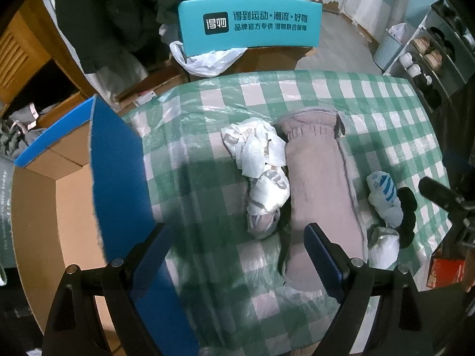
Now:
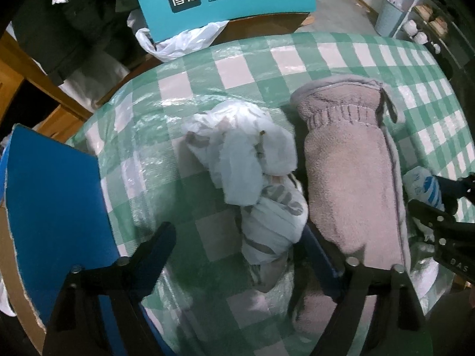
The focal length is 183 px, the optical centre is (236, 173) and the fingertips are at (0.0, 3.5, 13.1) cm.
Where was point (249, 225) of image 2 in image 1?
[253, 191]
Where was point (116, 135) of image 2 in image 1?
[163, 124]
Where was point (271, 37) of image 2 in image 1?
[280, 72]
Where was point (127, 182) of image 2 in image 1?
[172, 157]
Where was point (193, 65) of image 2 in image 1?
[225, 85]
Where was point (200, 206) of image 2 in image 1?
[225, 178]
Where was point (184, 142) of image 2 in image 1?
[222, 139]
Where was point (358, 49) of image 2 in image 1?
[342, 84]
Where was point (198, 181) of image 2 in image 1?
[225, 162]
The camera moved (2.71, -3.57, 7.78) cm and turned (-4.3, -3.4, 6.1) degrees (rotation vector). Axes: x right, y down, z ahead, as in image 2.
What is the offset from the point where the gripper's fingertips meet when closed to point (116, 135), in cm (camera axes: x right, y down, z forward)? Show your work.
Match in image 1: (163, 124)
Lens distortion: too large to triangulate
Depth by eye ≈ 15.0 cm
Right of the camera ≈ -11.9 cm
Down from the camera ≈ -3.8 cm
Offset = (right, down, depth) - fingertips = (-11.9, -3.8, 15.0) - (0.0, 3.5, 13.1) = (-11.9, -7.3, 1.9) cm
Would closing now pinch that exact spot? no
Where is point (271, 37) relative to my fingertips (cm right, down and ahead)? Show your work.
Match in image 1: (280, 72)
Lens distortion: too large to triangulate
Depth by eye ≈ 15.6 cm
Right of the camera ≈ 3.8 cm
Down from the camera ≈ -14.9 cm
Offset = (right, down, depth) - fingertips = (3.8, -14.9, 15.6) - (0.0, 3.5, 13.1) = (3.8, -18.4, 2.5) cm
Would closing now pinch that exact spot? no
